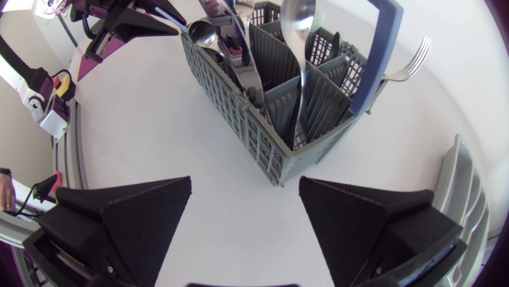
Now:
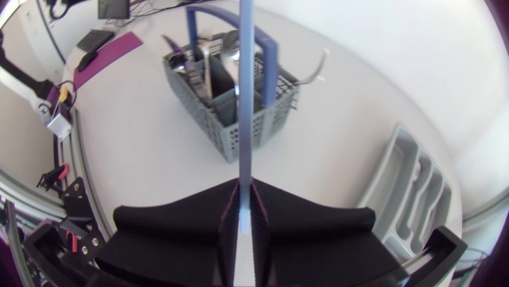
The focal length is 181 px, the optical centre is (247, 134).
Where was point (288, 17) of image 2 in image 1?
[327, 0]
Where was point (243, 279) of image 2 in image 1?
out of view
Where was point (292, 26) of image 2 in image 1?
[333, 9]
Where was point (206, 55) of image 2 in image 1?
[246, 26]
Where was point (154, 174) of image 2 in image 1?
hidden
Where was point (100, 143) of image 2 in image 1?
[102, 146]
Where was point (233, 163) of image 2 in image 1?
[284, 184]
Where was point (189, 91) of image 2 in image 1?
[223, 77]
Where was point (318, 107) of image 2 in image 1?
[381, 107]
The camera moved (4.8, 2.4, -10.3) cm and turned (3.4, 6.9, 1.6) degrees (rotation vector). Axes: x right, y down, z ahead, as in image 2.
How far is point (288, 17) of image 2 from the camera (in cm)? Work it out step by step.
Same point in image 1: (327, 0)
Lens distortion: too large to triangulate
Depth ≈ 67.9 cm
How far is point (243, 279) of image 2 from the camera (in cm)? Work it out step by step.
Same point in image 1: out of view, so can't triangulate
Depth ≈ 21.5 cm
